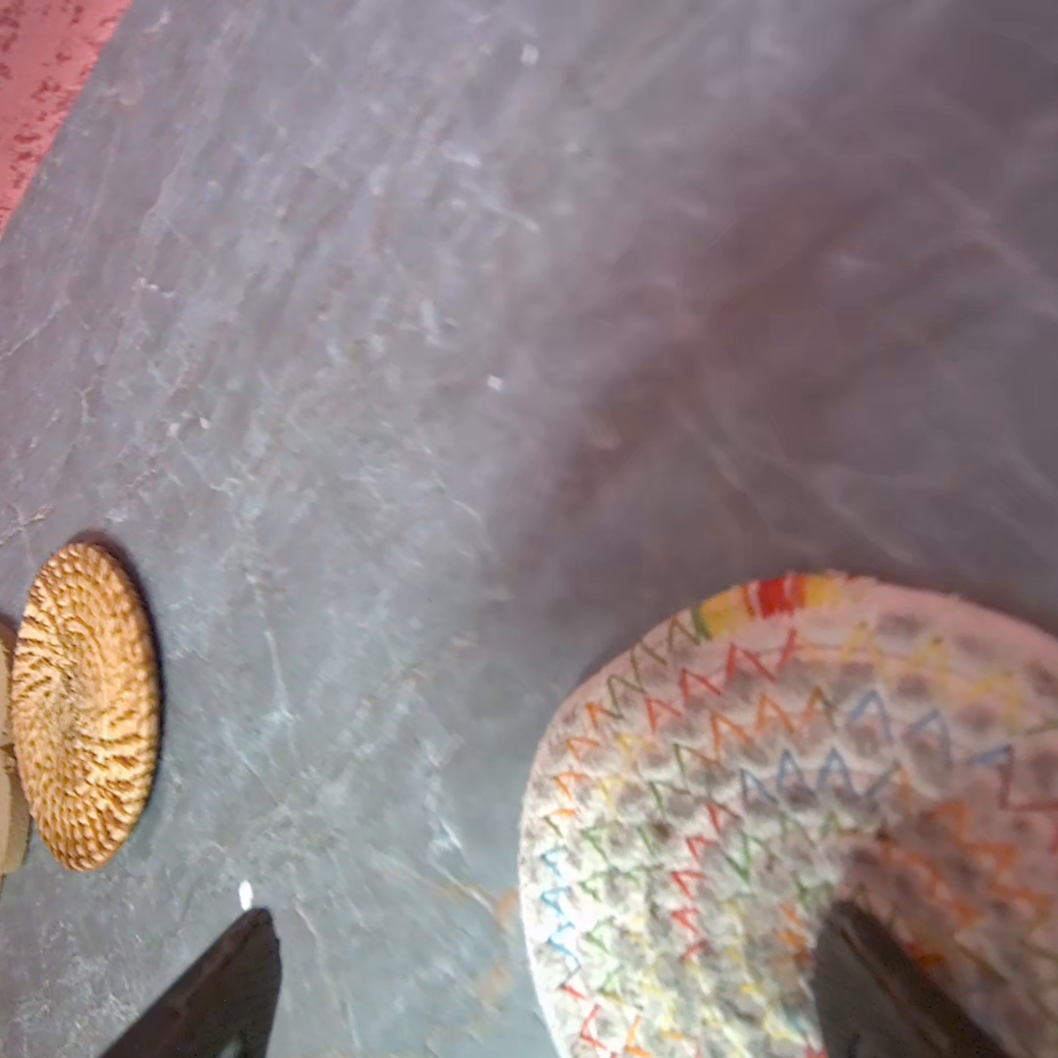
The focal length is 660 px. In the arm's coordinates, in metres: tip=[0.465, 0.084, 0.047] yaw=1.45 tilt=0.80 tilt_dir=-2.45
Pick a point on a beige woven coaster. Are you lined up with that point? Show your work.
Beige woven coaster: pixel (934, 817)
Going straight down, the gripper lands at: (619, 888)
Offset right in the picture: about 0.048 m
Offset up in the picture: about 0.019 m
Picture right, in the arm's axes = (cos(yaw), sin(yaw)) = (cos(1.45), sin(1.45)) = (0.121, 0.993)
Picture up, in the arm's axes = (-sin(yaw), cos(yaw)) = (-0.993, 0.121)
Move = offset right * picture right + offset up * picture up = 0.048 * (0.121, 0.993) + 0.019 * (-0.993, 0.121) = (-0.013, 0.050) m
Goal = tip + move = (0.465, 0.084) + (-0.013, 0.050) = (0.452, 0.134) m
Length of the move = sqrt((-0.013)^2 + 0.050^2) = 0.052 m
Lined up (within 0.02 m)? 0.052 >= 0.02, so no
